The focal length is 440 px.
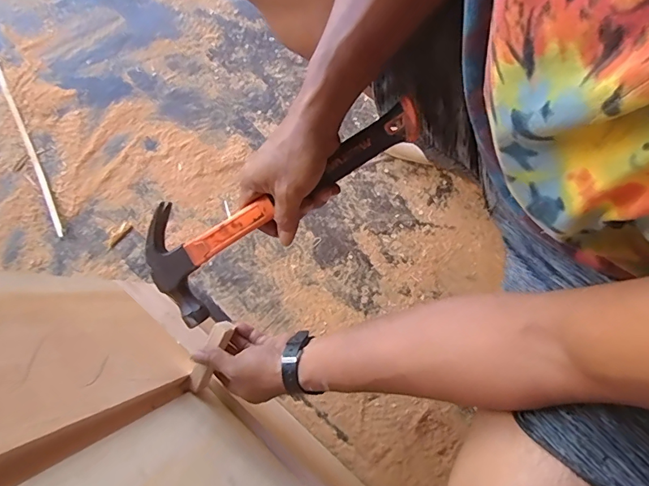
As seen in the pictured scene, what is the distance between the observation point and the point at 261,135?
2.696 ft

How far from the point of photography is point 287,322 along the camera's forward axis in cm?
74.1

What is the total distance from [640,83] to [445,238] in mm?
608

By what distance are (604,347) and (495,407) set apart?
0.125 m

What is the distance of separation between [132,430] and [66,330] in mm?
119

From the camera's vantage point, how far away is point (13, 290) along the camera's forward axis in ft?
1.310

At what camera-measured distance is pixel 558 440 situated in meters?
0.336

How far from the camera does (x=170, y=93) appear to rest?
0.841 metres

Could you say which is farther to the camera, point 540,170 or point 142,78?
point 142,78

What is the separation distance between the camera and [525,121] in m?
0.259

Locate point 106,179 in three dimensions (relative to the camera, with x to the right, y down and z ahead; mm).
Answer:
(-404, -117, 804)

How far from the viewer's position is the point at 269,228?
0.472m

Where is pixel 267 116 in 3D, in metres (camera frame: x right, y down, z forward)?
(-0.109, -0.240, 0.831)

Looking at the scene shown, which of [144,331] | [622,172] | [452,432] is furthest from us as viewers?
[452,432]

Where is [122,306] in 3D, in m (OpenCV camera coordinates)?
(-0.260, 0.081, 0.560)

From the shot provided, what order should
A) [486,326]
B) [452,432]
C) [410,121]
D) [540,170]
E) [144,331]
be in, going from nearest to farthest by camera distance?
[540,170]
[486,326]
[410,121]
[144,331]
[452,432]

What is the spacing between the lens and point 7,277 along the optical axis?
0.407 meters

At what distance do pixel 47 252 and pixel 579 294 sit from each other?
814 mm

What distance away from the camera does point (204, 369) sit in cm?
53.7

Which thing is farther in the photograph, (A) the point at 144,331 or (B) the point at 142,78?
(B) the point at 142,78

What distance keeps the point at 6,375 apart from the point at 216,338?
0.826 feet

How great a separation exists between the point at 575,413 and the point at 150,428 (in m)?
0.362

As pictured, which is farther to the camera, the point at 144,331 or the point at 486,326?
the point at 144,331
